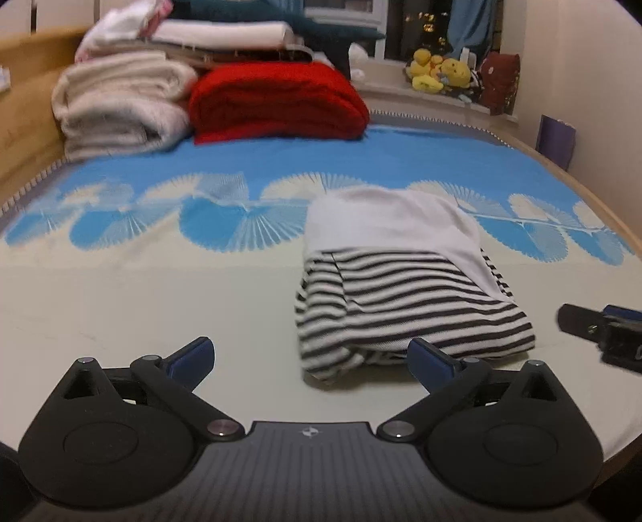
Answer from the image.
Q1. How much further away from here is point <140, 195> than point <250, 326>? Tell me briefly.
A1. 25.9cm farther.

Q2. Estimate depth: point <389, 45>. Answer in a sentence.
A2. I'd say 166.6cm.

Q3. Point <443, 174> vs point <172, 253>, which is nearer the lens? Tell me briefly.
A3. Point <172, 253>, it seems.

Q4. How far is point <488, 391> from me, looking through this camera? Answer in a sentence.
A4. It's 7.7cm away.

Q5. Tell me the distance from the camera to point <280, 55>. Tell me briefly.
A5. 78.2cm.

